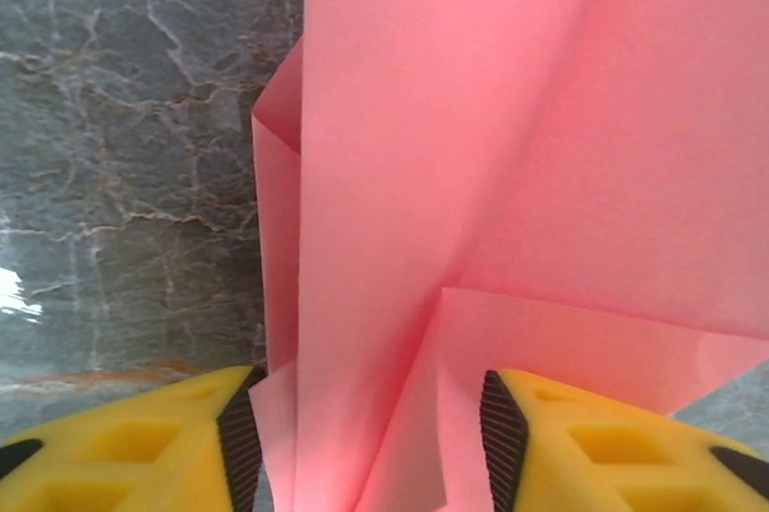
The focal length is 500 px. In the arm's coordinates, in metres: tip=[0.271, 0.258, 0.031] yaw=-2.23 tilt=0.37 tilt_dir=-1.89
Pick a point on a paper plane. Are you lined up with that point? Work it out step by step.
Paper plane: at (472, 129)
Going straight down, the gripper lands at: (374, 385)
Error right in the image ≈ 0.015 m
Error up in the image ≈ 0.049 m
Image right, in the arm's axes = (cos(yaw), sin(yaw)) = (cos(-2.23), sin(-2.23)) = (-0.612, -0.790)
Image up, in the arm's axes = (-sin(yaw), cos(yaw)) = (0.790, -0.612)
Move = error right · image right + error up · image up = 0.015 · (-0.612, -0.790) + 0.049 · (0.790, -0.612) = (0.030, -0.042) m
Target = tip + move = (0.271, 0.258) + (0.030, -0.042) = (0.301, 0.216) m
Length of the move = √(0.030² + (-0.042)²) = 0.052 m
Lined up (within 0.02 m)? 0.052 ≥ 0.02, so no
